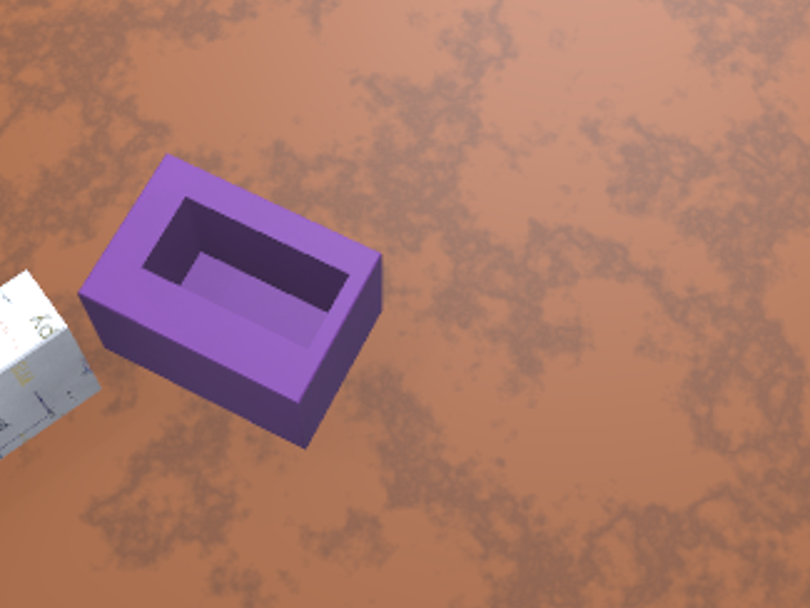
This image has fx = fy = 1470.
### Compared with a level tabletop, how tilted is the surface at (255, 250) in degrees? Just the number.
90

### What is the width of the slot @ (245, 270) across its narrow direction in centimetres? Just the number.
3

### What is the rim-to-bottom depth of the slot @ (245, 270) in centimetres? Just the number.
4

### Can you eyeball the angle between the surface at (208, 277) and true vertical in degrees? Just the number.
90

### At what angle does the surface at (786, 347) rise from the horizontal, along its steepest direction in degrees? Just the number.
0

